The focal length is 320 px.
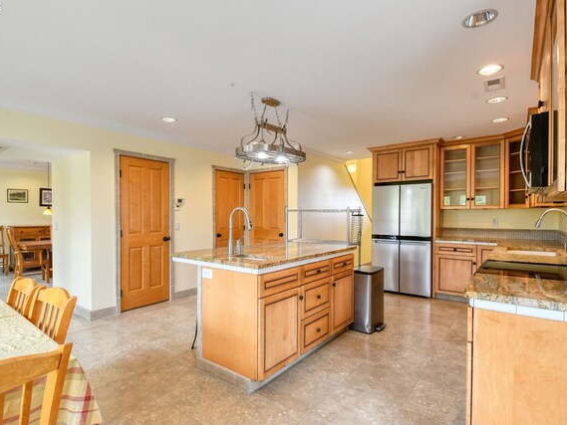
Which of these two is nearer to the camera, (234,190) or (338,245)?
(338,245)

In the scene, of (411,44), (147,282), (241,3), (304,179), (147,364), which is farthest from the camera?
(304,179)

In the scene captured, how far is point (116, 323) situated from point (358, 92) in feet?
11.7

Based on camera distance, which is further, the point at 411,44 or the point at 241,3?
the point at 411,44

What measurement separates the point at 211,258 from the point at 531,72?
263 centimetres

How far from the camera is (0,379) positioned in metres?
0.78

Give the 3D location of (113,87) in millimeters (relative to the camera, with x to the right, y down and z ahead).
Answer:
(-1469, -1081, 2742)

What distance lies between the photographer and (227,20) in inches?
72.2

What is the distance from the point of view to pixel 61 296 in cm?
156

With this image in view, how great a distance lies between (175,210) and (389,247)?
10.8 feet

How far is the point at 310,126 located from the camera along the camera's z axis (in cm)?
408

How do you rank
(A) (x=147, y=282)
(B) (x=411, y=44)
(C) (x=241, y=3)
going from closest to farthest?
(C) (x=241, y=3)
(B) (x=411, y=44)
(A) (x=147, y=282)

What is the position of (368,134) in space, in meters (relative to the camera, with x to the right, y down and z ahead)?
(1.16, -1.07, 4.49)

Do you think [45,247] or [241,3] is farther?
[45,247]

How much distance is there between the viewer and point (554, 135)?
1.39 m

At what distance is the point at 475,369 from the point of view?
1.46 meters

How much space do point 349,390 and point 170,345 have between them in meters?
1.71

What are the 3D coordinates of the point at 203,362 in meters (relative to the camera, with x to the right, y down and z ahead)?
(-0.63, 1.19, 2.55)

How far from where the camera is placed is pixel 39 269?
703 cm

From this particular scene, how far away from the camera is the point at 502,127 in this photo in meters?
4.21

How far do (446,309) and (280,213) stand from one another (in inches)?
109

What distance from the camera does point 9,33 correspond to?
1.91 m

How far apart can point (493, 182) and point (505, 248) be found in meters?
1.83
